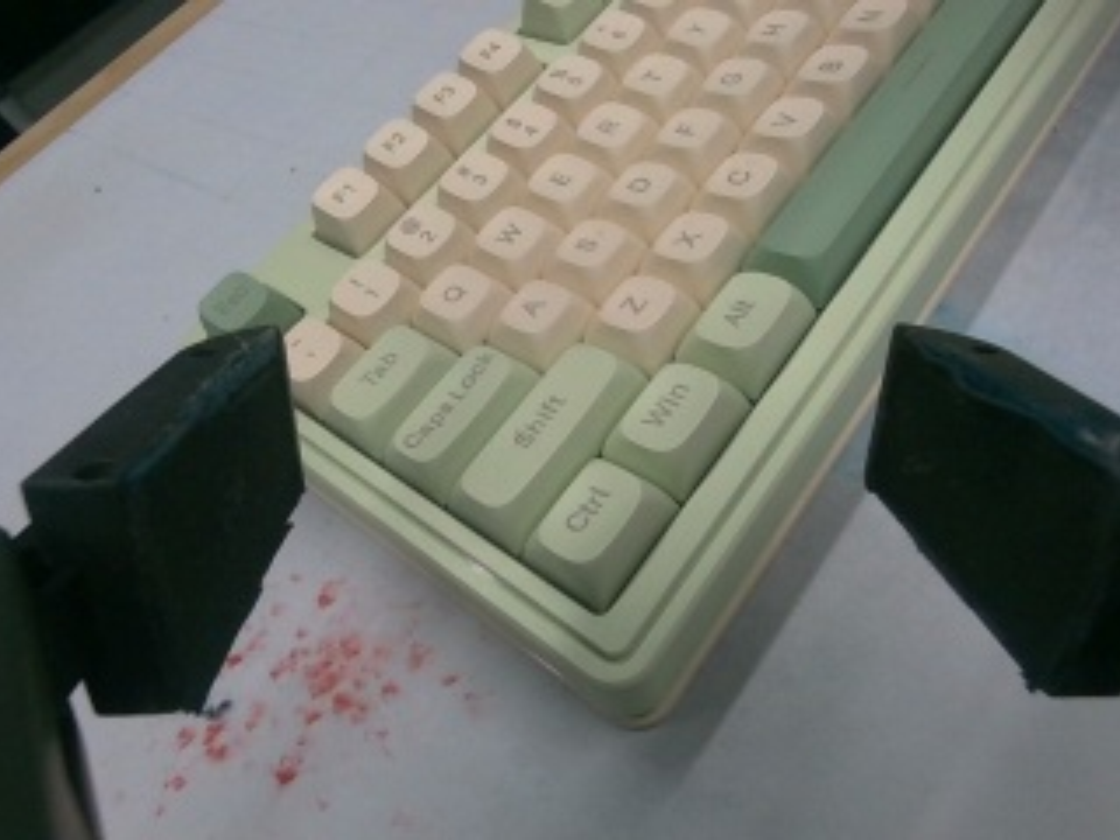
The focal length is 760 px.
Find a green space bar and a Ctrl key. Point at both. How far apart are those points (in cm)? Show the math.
Green space bar: at (817, 236), depth ≈ 14.4 cm
Ctrl key: at (593, 537), depth ≈ 12.3 cm
Offset across the image ≈ 7.0 cm
Depth offset = 14.4 - 12.3 = 2.1 cm
Distance = √(offset across the image² + depth offset²) = √(7.0² + 2.1²) = 7.3 cm
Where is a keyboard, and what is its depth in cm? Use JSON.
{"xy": [603, 267], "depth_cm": 15.5}
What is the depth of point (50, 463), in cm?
7.1
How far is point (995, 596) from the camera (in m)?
0.081
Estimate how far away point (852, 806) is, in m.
0.116
